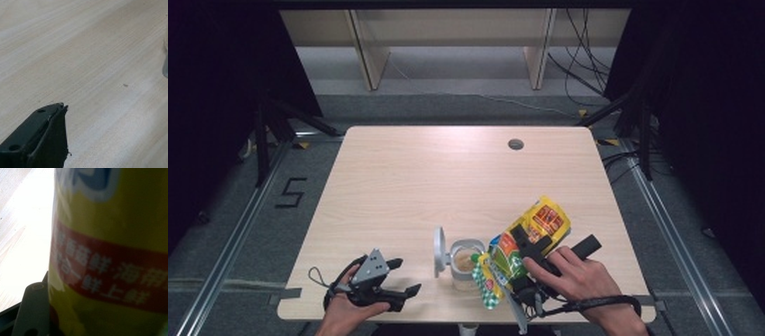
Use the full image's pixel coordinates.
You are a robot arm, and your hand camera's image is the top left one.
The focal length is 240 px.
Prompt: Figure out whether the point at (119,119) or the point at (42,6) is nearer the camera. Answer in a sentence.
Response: Pretty sure it's the point at (119,119).

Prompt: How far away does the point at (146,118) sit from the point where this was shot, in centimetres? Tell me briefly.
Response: Around 15.4 centimetres.

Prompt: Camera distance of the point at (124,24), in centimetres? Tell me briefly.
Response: 21.8 centimetres or so.

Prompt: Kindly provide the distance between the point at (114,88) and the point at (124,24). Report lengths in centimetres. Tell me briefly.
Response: Best guess: 7.4 centimetres.

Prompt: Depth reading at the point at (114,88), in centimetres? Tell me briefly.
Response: Around 17.3 centimetres.

